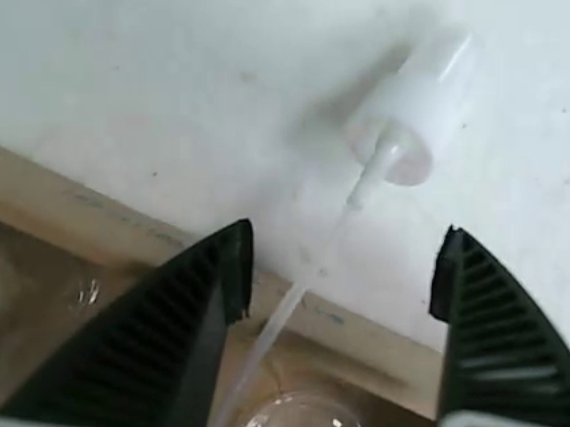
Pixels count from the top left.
Can you tell if the surface at (49, 216) is more than 20 cm away from the camera? Write 1 for yes and 0 for no.
=> 0
Depth of the surface at (221, 262) from the viewer, in cm? Number only.
=> 12.5
Please report the distance between the lens and the surface at (511, 133). Answer in cm. Number only.
=> 18.4
distance camera the surface at (455, 11)
Answer in cm. Number only.
=> 18.1
Can you tell how far the surface at (527, 42) is from the camera, in cm? Number only.
=> 18.3
Can you tell how far the surface at (62, 408) is from the camera, in cm? Number only.
=> 8.5
How far away does the surface at (129, 350) sit from the point where this was shot, in cm? Number only.
=> 9.7
